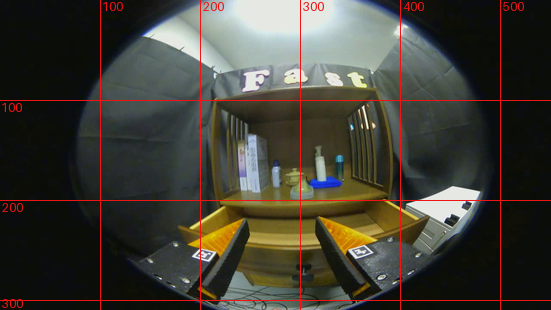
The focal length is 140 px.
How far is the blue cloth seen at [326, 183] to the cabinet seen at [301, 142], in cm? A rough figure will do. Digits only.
28

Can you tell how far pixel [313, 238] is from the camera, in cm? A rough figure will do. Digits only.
34

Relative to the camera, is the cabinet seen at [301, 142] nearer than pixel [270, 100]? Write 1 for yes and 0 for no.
0

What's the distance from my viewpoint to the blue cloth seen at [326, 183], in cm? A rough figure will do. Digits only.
53

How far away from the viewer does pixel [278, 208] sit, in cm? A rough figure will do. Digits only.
37

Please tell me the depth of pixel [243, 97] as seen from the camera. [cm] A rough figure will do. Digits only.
40

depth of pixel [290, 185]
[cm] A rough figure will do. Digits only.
60

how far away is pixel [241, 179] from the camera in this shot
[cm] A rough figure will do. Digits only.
57

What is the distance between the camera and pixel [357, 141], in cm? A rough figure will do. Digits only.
55

